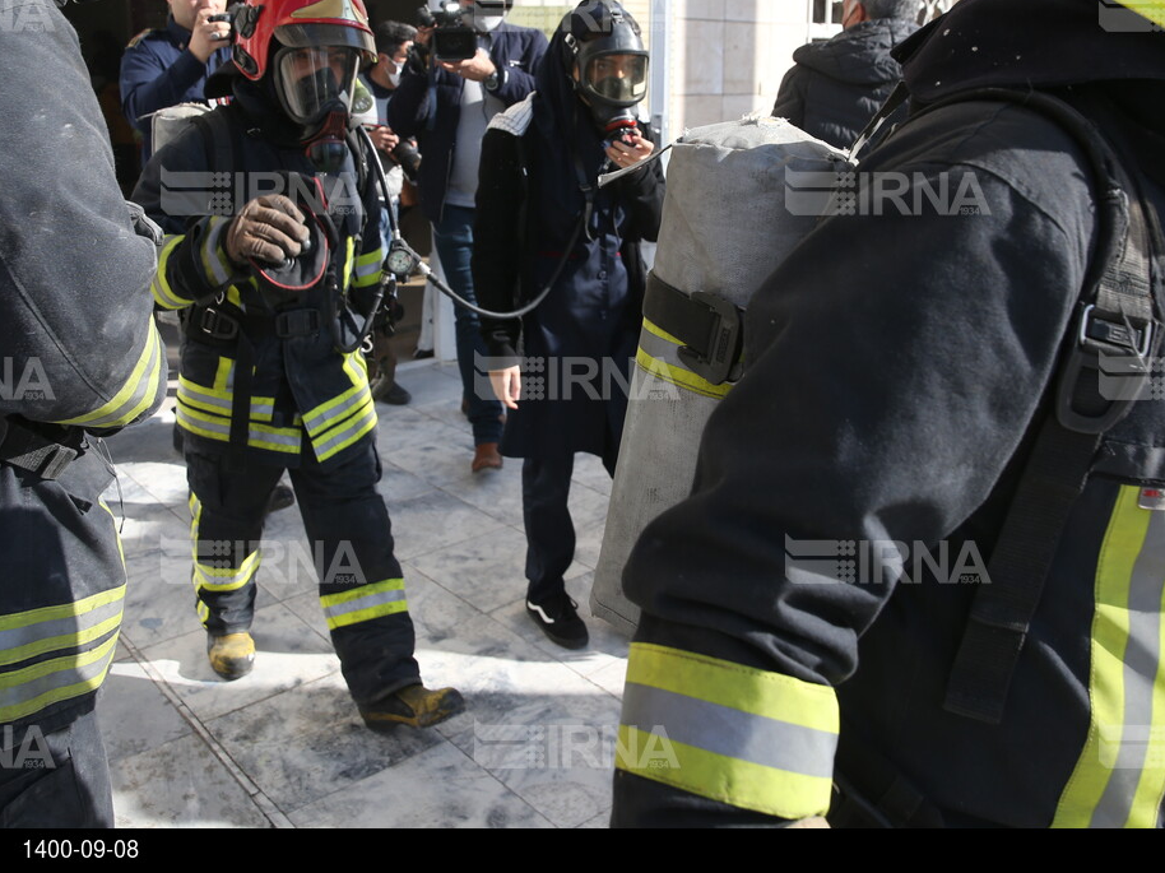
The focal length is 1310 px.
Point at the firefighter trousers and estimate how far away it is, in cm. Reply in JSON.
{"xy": [332, 556], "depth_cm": 282.2}
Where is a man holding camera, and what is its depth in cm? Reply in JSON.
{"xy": [463, 137], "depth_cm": 461.5}
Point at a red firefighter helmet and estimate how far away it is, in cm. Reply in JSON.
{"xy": [301, 13], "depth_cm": 277.3}
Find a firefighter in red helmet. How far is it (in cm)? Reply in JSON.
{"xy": [284, 335], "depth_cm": 275.9}
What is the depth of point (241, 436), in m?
2.777
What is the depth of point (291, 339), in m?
2.785
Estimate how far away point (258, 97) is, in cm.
281.9
